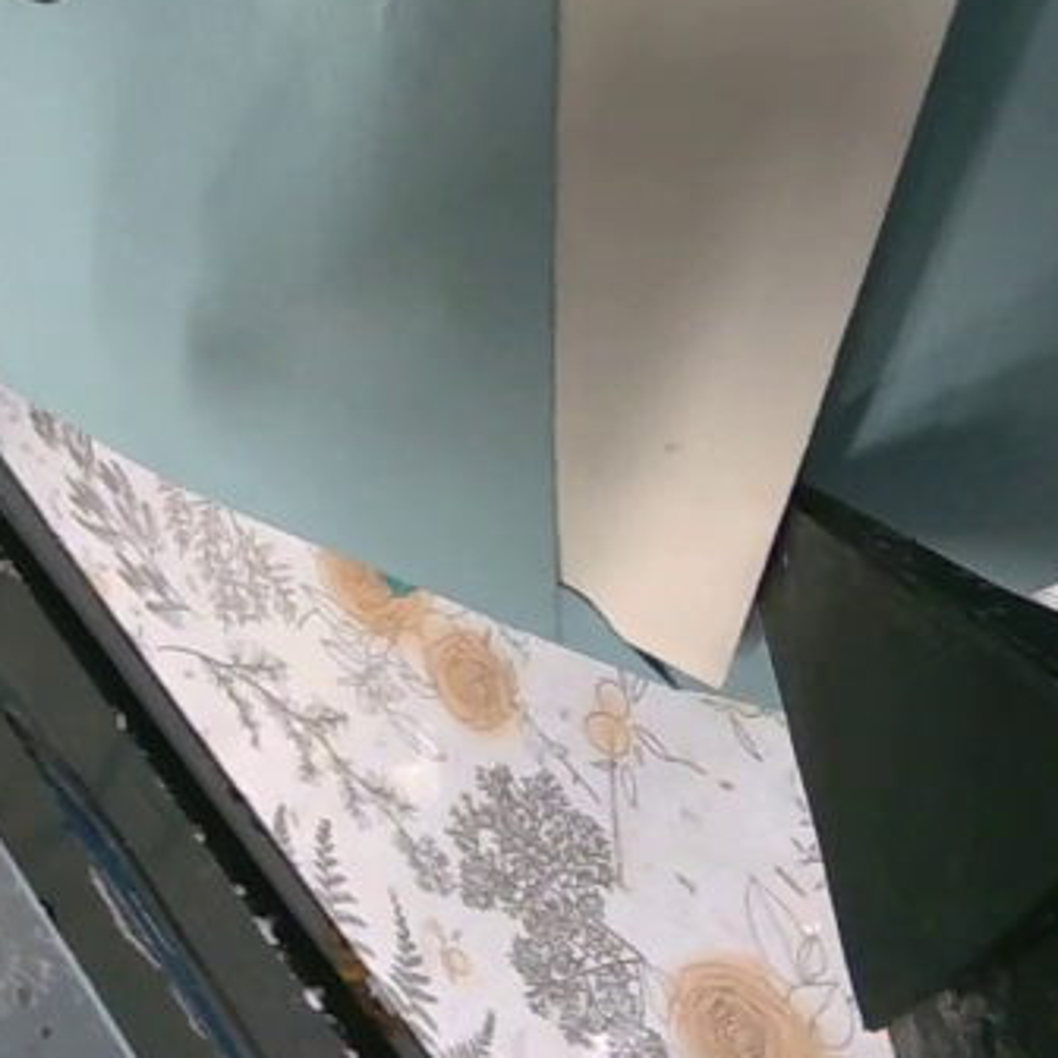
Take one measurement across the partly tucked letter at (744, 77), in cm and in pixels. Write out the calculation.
Actual span ≈ 2.6 cm
Opposite edges: (558, 14), (913, 135)
Span in the image = √((913 - 558)² + (135 - 14)²) = 375 px
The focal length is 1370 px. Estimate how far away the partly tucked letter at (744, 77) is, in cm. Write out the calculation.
Depth = focal length · actual span / span in the image = 1370 · 2.6 / 375 = 9.5 cm
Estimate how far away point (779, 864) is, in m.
0.305
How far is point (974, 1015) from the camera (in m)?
0.096
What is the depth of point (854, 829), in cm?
11.9
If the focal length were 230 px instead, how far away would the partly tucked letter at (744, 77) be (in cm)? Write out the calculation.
Depth = focal length · actual span / span in the image = 230 · 2.6 / 375 = 1.6 cm
